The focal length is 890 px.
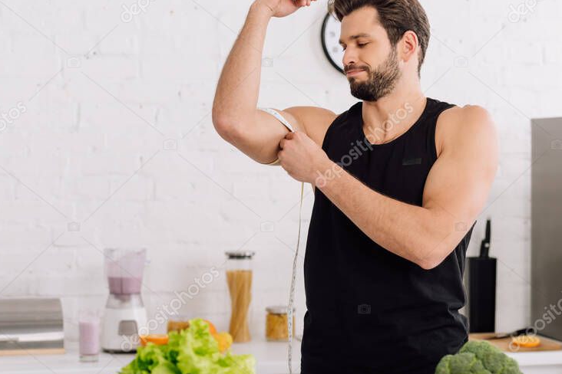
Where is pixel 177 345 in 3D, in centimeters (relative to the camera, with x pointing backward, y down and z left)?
(-131, 23, 15)

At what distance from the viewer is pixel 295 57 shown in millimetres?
3290

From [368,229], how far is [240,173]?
143 cm

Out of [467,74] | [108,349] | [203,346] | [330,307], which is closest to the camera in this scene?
[203,346]

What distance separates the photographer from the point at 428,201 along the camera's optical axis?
1922 mm

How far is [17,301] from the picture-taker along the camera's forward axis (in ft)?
9.45

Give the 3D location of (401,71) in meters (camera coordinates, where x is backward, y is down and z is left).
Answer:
(-2.17, -0.28, -0.29)

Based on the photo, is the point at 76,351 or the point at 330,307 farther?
the point at 76,351

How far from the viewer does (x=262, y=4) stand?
2.14 m

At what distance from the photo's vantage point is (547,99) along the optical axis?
353 centimetres

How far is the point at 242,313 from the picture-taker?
3.12m

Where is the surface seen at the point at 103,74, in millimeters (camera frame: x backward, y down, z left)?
(-3141, -393, 619)

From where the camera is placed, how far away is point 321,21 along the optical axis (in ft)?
10.9

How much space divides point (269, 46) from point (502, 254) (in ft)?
4.02

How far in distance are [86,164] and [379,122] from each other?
1332 millimetres

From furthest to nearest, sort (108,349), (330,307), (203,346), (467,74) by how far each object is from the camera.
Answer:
(467,74)
(108,349)
(330,307)
(203,346)

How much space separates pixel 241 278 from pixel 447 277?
4.04ft

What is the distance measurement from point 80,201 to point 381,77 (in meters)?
1.39

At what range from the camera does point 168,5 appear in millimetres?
3190

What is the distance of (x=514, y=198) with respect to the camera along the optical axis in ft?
11.5

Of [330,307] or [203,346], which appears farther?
[330,307]

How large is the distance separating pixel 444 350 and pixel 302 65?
161 centimetres

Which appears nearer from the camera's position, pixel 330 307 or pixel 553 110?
pixel 330 307
